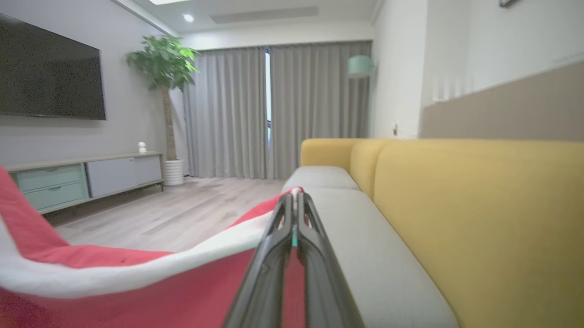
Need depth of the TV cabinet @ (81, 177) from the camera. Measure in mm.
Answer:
1823 mm
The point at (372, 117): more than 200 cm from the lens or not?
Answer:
Yes
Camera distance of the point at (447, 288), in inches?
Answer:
20.4 in
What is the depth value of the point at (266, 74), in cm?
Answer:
340.3 cm
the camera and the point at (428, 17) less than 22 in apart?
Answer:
No
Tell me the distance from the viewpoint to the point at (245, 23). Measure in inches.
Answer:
125.0 in
